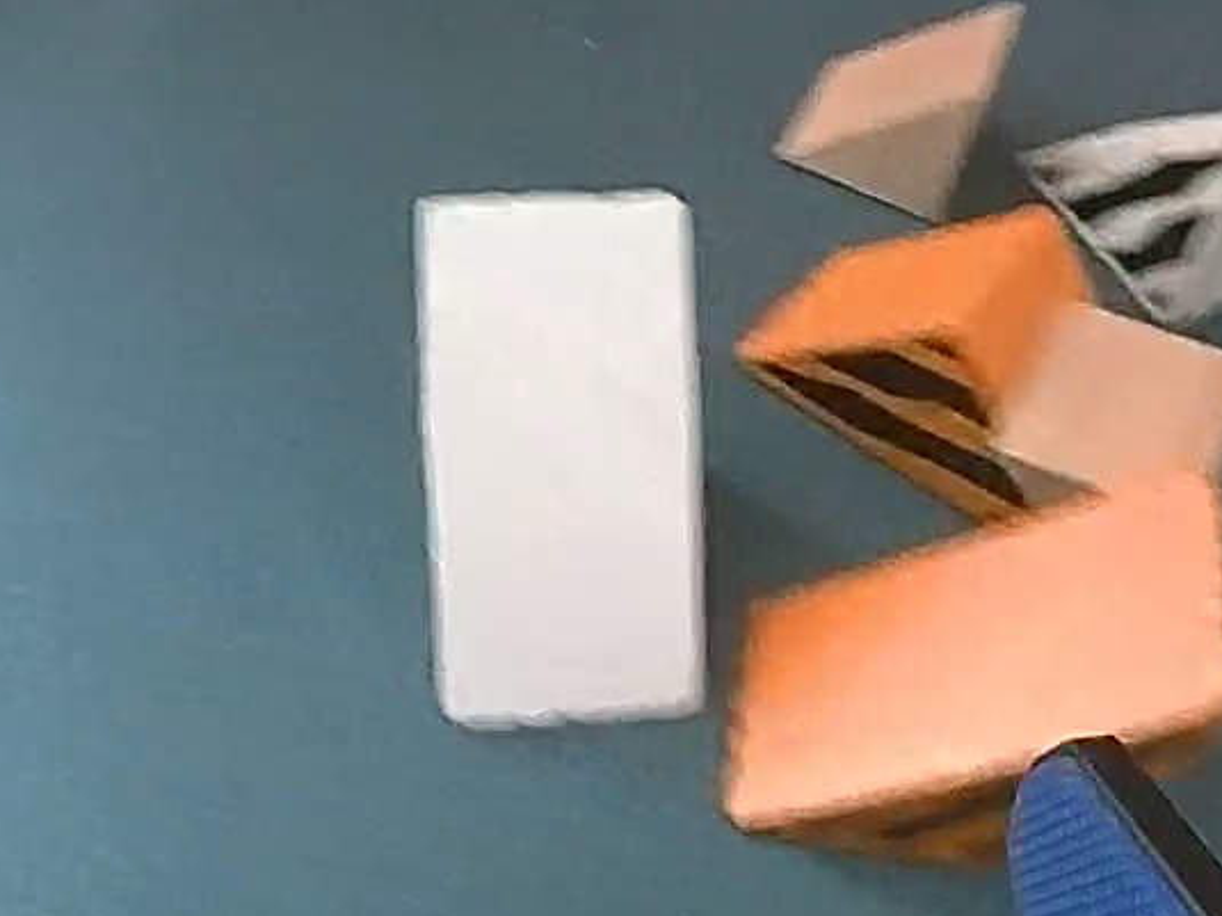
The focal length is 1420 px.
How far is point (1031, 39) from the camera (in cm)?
25.4
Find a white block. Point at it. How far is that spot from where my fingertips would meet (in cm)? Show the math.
Where the fingertips would meet: pixel (444, 709), depth ≈ 13.1 cm
White block: pixel (547, 307), depth ≈ 15.6 cm
Ahead = object depth − fingertip depth = 15.6 − 13.1 = 2.5 cm
Right of the fingertips ≈ 1.1 cm
Down from the fingertips ≈ -3.8 cm
Distance = √(ahead² + right² + down²) = √(2.5² + 1.1² + (-3.8)²) = 4.7 cm
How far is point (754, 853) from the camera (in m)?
0.148
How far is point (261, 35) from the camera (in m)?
0.248
